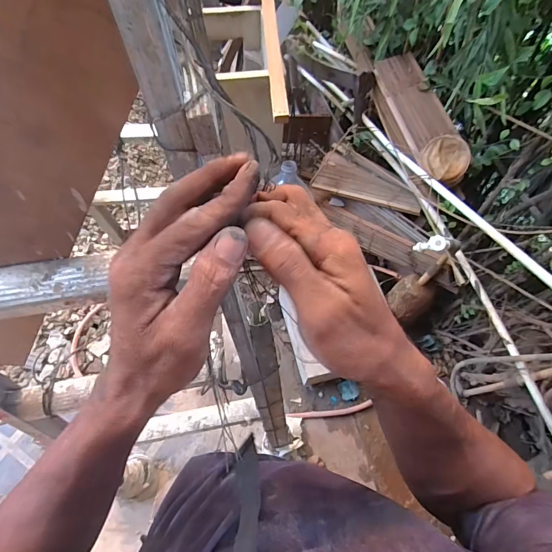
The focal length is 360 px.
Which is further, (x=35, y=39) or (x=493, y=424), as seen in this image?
(x=493, y=424)

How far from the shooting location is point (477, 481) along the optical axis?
0.944 ft

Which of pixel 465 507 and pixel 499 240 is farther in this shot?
pixel 499 240

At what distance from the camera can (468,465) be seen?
0.931ft

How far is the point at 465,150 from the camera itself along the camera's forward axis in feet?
3.853

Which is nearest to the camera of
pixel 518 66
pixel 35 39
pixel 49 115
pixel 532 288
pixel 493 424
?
pixel 35 39

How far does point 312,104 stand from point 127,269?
210.7 cm

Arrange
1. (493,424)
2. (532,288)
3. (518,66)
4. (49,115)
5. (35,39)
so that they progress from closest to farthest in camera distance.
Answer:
(35,39) → (49,115) → (518,66) → (532,288) → (493,424)

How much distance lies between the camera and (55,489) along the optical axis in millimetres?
241

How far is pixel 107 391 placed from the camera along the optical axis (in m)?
0.223

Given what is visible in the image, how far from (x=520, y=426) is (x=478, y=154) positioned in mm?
1109

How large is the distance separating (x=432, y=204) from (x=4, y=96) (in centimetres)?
116.6

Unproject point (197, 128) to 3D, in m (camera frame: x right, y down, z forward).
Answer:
(-0.055, -0.104, 0.255)

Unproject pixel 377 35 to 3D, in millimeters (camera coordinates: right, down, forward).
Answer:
(377, -889, 1339)

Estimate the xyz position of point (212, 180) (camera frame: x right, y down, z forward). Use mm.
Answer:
(-37, -55, 210)

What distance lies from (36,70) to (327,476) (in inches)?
17.69

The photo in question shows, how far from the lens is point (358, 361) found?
207mm

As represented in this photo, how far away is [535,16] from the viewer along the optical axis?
93.9 cm

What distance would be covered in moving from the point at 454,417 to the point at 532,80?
50.30 inches

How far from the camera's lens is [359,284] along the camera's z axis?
0.673 feet

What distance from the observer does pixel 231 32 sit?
4.764ft

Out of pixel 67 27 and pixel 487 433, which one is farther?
pixel 487 433

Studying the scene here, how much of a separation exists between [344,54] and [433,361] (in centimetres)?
139.6
